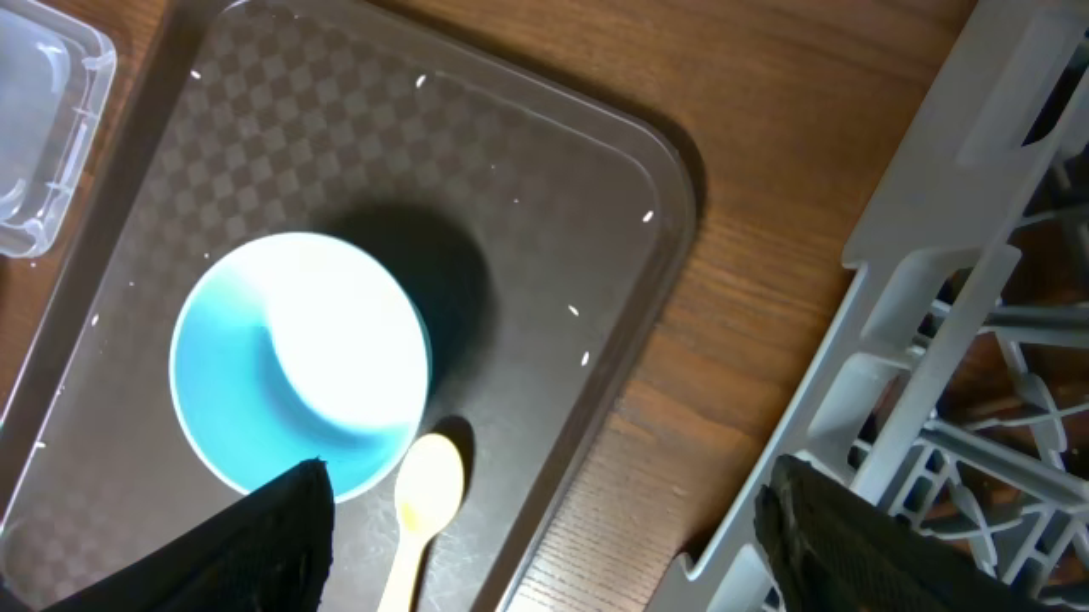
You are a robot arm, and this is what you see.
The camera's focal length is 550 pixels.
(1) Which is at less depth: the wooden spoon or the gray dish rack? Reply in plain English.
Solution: Looks like the gray dish rack.
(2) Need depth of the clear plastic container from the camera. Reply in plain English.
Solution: I'd say 31.3 centimeters.
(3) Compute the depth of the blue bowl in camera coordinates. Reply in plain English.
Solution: Maybe 29.3 centimeters.
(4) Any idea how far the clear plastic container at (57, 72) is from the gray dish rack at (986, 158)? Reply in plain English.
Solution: Estimated: 45.0 centimeters.
